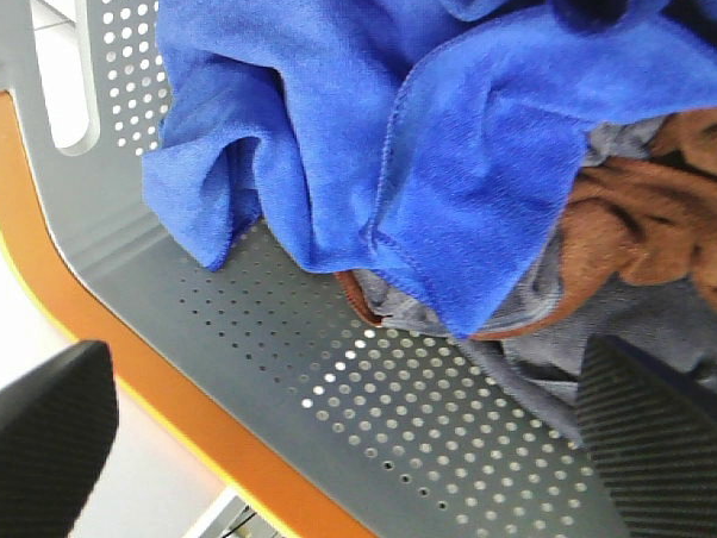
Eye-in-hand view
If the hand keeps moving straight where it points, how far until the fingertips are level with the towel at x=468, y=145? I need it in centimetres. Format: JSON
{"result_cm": 16.6}
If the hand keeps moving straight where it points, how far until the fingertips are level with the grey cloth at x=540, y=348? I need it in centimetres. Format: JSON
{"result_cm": 15.3}
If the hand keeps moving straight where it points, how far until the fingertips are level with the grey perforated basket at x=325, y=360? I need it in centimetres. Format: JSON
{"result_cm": 18.2}
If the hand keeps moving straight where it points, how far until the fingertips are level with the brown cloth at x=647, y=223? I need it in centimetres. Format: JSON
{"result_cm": 13.5}
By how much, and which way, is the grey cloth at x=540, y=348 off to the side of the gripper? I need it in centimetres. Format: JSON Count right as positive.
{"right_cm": 9.9}
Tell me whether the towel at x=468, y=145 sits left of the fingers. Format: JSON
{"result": false}
